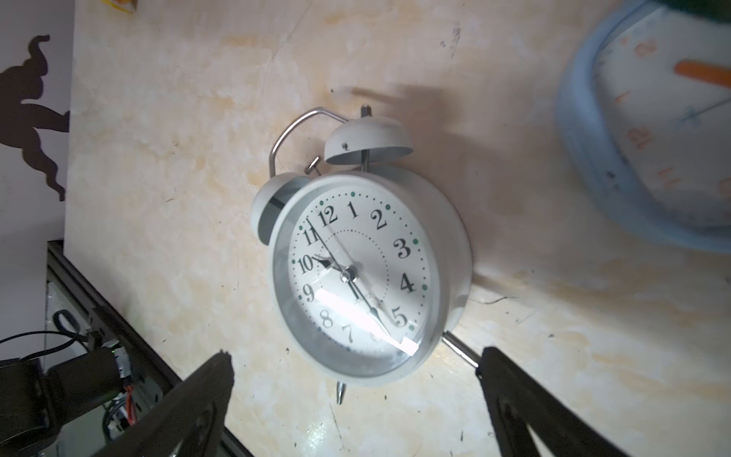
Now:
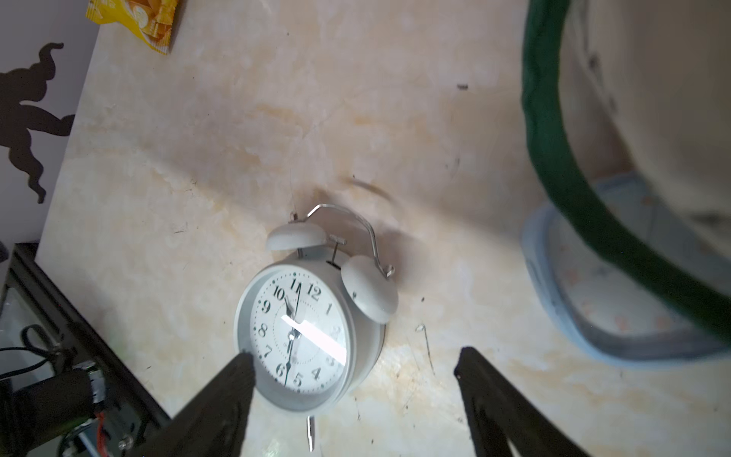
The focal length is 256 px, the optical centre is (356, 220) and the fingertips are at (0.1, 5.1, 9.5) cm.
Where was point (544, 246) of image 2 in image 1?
[595, 96]
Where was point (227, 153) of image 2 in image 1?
[201, 103]
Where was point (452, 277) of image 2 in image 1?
[463, 187]
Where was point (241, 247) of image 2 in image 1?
[227, 203]
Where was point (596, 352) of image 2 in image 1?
[690, 240]
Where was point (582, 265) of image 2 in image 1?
[656, 113]
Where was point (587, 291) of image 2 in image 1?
[667, 153]
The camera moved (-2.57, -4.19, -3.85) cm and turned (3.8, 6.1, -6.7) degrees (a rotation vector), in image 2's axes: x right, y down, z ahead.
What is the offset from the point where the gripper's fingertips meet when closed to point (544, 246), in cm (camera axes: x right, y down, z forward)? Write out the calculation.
Same point in image 1: (595, 96)
Lens distortion: small
Without the rotation = (595, 96) rotated by (-3.8, -6.1, 6.7) degrees = (554, 150)
Parallax in y = 150 - 246 = -96 px
Pixels from centre = 150 - 220 = -70 px
Depth = (focal length * move down - pixels from centre * move ahead) / parallax = (256 * (-4.19) - (-70) * (-3.85)) / (-96) = (-1072.64 - 269.5) / (-96) = -1342.14 / (-96) = 14.0 cm
Right of the camera = (x - centre x) * depth / focal length = (544 - 356) * 14.0 / 256 = 10.3 cm
Down from the camera = (y - centre y) * depth / focal length = (246 - 220) * 14.0 / 256 = 1.4 cm
Offset = (right, down, depth) - fingertips = (10.3, 1.4, 14.0) - (0.1, 5.1, 9.5) = (10.2, -3.7, 4.5) cm
Is that point where the fingertips would close? no
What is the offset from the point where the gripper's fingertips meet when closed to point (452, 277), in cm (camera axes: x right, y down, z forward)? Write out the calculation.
Same point in image 1: (463, 187)
Lens distortion: small, but non-square pixels can throw off triangulation
Estimated depth ≈ 19.7 cm
Right of the camera ≈ 7.4 cm
Down from the camera ≈ 4.1 cm
Offset = (right, down, depth) - fingertips = (7.4, 4.1, 19.7) - (0.1, 5.1, 9.5) = (7.3, -1.0, 10.2) cm
Is that point where the fingertips would close? no
